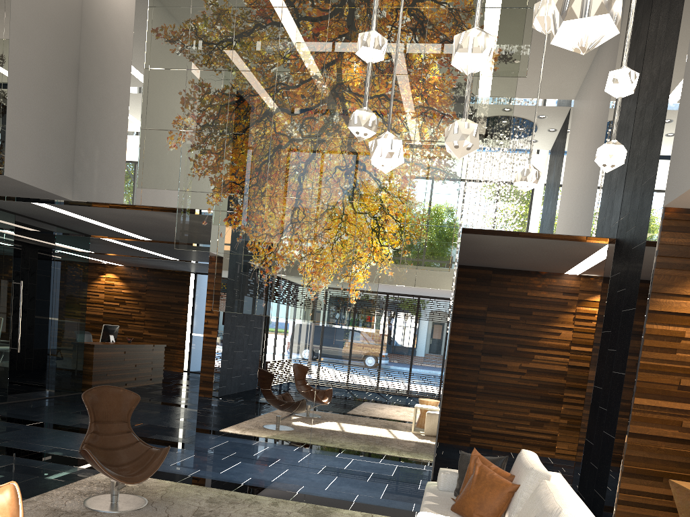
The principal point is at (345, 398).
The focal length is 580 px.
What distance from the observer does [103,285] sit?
16575 mm

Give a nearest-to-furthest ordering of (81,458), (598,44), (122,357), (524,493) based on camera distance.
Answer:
1. (598,44)
2. (524,493)
3. (81,458)
4. (122,357)

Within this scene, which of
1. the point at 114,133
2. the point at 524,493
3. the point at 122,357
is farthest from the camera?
the point at 122,357

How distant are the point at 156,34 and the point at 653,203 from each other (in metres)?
4.83

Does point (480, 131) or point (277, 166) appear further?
point (480, 131)

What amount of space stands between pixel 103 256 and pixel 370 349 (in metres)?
10.2

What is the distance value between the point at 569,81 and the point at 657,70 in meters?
0.88

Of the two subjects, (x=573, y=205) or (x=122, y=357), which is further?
(x=122, y=357)

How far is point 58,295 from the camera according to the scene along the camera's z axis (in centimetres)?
953

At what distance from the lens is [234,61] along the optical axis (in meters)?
5.49

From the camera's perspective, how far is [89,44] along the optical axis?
265 inches

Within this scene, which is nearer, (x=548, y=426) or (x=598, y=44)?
(x=598, y=44)

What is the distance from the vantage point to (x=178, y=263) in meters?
13.9

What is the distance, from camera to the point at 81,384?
410 inches

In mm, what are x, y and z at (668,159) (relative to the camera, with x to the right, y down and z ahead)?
(2518, -1857, 4528)

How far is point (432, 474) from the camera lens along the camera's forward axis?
265 inches

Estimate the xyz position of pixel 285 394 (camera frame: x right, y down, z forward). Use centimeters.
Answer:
(-68, -4, 665)

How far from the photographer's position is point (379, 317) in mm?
6366

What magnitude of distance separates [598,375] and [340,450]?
9.28 feet

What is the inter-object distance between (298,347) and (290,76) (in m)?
2.69

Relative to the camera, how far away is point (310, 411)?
6.61 meters

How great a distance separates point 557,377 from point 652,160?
4.32 meters

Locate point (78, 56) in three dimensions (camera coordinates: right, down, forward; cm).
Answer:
(-309, -397, 674)
